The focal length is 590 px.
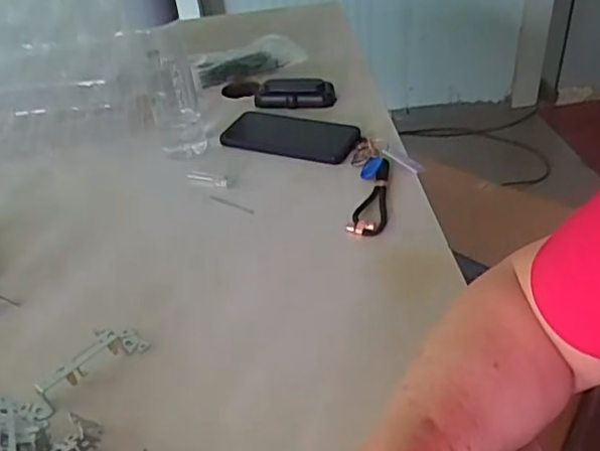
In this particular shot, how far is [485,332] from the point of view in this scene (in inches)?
14.64

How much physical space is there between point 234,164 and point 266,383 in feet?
1.118

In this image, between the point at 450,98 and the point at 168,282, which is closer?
the point at 168,282

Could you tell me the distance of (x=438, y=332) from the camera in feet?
1.265

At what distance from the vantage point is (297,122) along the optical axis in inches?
30.06

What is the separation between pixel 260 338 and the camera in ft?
1.590

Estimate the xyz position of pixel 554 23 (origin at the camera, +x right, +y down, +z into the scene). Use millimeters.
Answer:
(855, -679, 1976)

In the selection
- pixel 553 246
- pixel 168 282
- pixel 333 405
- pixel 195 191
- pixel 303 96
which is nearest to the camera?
pixel 553 246

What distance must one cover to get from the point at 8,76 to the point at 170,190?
0.232 meters

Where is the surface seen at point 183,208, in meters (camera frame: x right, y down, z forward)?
(-0.128, -0.018, 0.646)

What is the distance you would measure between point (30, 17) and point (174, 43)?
16.5 cm

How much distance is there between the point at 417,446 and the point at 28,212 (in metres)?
0.533

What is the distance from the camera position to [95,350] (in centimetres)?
46.9

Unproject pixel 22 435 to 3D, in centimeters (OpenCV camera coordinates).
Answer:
(-19.1, 14.4, 40.4)

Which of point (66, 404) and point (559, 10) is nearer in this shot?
point (66, 404)

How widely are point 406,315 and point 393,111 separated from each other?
1905 millimetres

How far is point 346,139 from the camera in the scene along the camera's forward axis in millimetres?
729

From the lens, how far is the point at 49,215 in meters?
0.665

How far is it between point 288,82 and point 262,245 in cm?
33.4

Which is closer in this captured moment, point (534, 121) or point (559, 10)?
point (559, 10)

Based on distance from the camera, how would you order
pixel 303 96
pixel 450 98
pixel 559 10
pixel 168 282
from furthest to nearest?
pixel 450 98
pixel 559 10
pixel 303 96
pixel 168 282

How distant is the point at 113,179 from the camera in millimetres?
696

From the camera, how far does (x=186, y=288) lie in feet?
1.767
